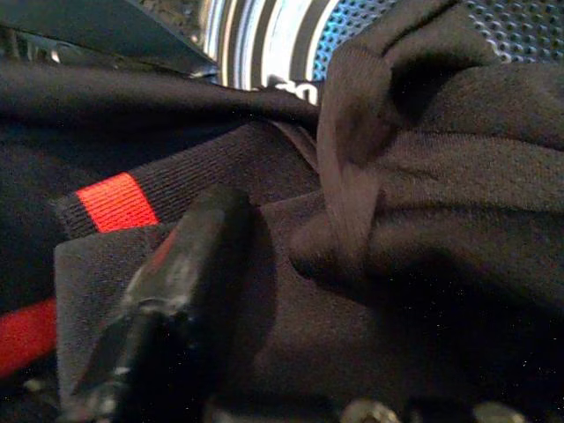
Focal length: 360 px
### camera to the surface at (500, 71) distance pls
0.079m

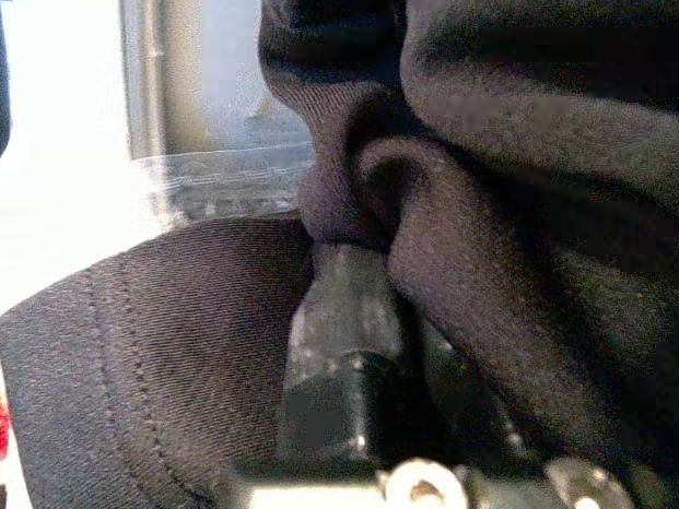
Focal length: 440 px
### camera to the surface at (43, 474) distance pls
0.067m

